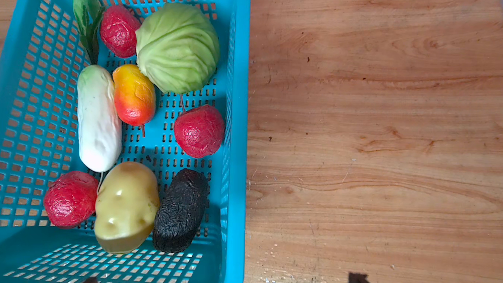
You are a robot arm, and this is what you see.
The green cabbage at (176, 38) — depth?
26.9 cm
The green cabbage at (176, 38) width?
9.3 cm
How much distance lies between the green cabbage at (176, 38) and the teal perforated basket at (12, 261), point to point?
26.6 cm
